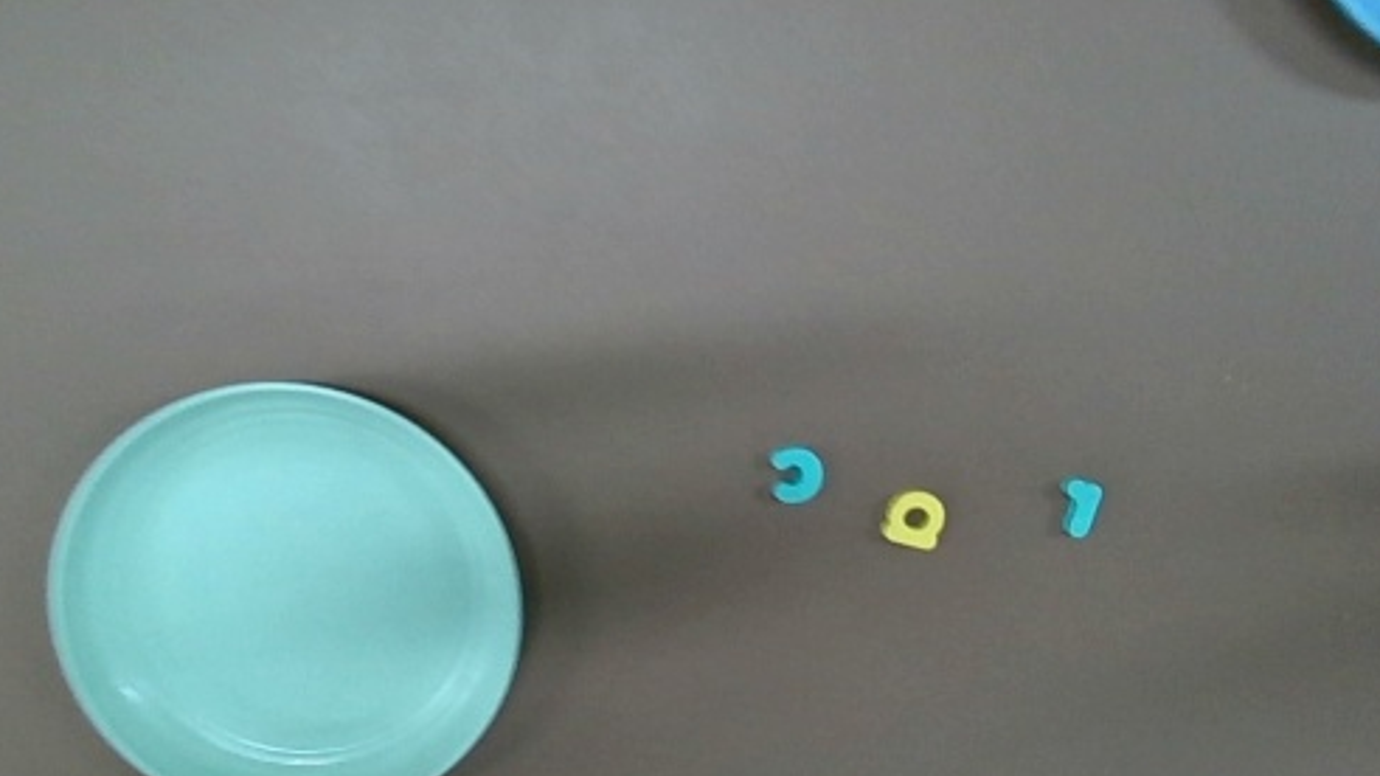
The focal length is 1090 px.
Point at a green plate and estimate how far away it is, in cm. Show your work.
Position in the image: (288, 577)
Edges: (49, 603), (521, 603)
Size in pixels = 521 - 49 = 472 px
True size ~ 20.0 cm
Depth = focal length * true size / size in pixels = 1090 * 20.0 / 472 = 46.2 cm
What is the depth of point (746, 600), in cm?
49.3
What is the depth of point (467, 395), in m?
0.470
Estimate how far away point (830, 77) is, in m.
0.448
